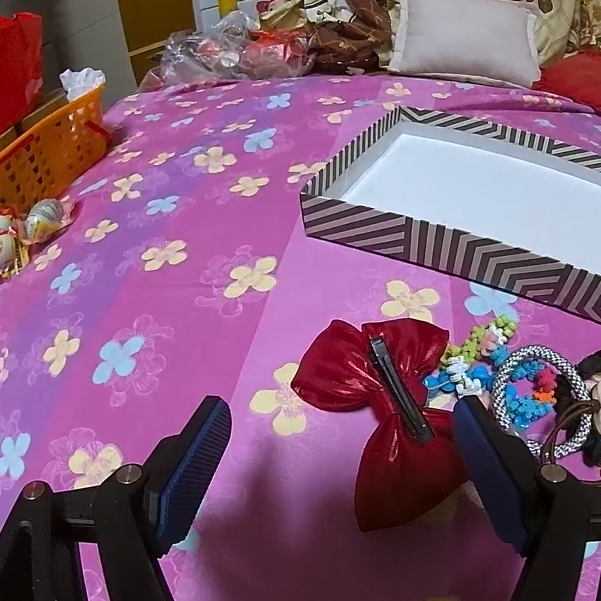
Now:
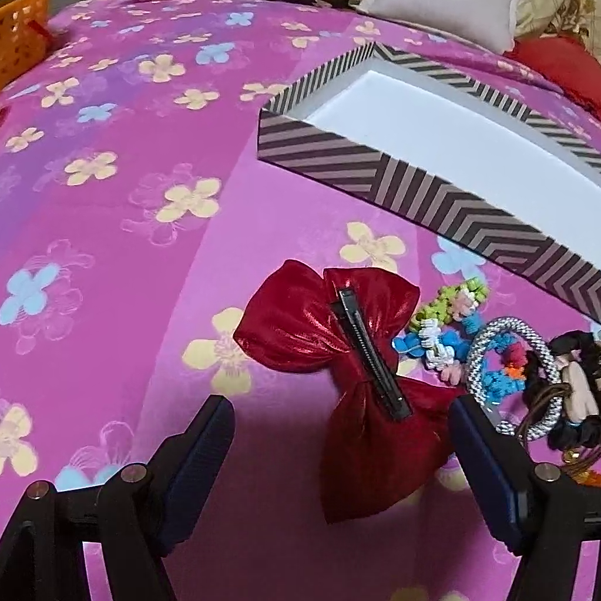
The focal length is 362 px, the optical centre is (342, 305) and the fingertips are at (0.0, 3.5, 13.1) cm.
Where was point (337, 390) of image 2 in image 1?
[378, 425]
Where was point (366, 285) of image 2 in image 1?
[398, 333]
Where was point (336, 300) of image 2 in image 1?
[370, 348]
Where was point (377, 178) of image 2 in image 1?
[406, 240]
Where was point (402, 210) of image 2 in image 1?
[434, 263]
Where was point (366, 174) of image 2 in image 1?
[397, 237]
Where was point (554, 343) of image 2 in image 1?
[584, 363]
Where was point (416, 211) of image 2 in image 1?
[446, 263]
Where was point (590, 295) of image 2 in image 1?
out of view
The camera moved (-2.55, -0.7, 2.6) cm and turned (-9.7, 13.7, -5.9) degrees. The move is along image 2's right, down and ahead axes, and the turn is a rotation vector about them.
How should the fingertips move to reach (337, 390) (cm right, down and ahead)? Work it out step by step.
Match in image 1: (378, 425)
Lens distortion: small
With the camera's turn undone = (378, 425) rotated by (9.7, -13.7, 5.9) degrees = (282, 359)
Shift in x = 282 - 337 = -55 px
Pixels from centre = 282 - 342 = -60 px
Depth = (focal length × move right - pixels from centre × move ahead) / shift = (362 × (-2.55) - (-60) × 2.6) / (-55) = (-923.1 - (-156)) / (-55) = -767.1 / (-55) = 13.9 cm
Right of the camera = (x - centre x) × depth / focal length = (337 - 342) × 13.9 / 362 = -0.2 cm
Down from the camera = (y - centre y) × depth / focal length = (390 - 305) × 13.9 / 362 = 3.3 cm
Offset = (right, down, depth) - fingertips = (-0.2, 3.3, 13.9) - (0.0, 3.5, 13.1) = (-0.2, -0.2, 0.8) cm
Would closing now pinch that exact spot? maybe
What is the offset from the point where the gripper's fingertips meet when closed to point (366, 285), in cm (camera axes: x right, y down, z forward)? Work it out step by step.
Match in image 1: (398, 333)
Lens distortion: small
With the camera's turn undone = (398, 333) rotated by (9.7, -13.7, 5.9) degrees = (311, 273)
Shift in x = 311 - 366 = -55 px
Pixels from centre = 311 - 342 = -31 px
Depth = (focal length × move right - pixels from centre × move ahead) / shift = (362 × (-2.55) - (-31) × 2.6) / (-55) = (-923.1 - (-80.6)) / (-55) = -842.5 / (-55) = 15.3 cm
Right of the camera = (x - centre x) × depth / focal length = (366 - 342) × 15.3 / 362 = 1.0 cm
Down from the camera = (y - centre y) × depth / focal length = (285 - 305) × 15.3 / 362 = -0.8 cm
Offset = (right, down, depth) - fingertips = (1.0, -0.8, 15.3) - (0.0, 3.5, 13.1) = (1.0, -4.3, 2.2) cm
Would closing now pinch that exact spot? no
